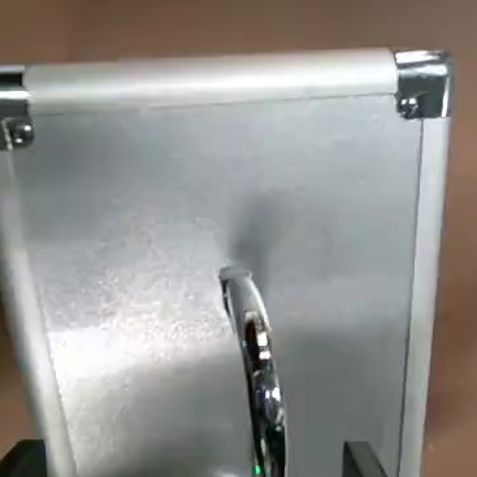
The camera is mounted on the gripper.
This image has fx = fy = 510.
(1) whats the distance gripper tips -> the curved metal handle located at <255, 395>
Solution: Roughly 3.0 centimetres
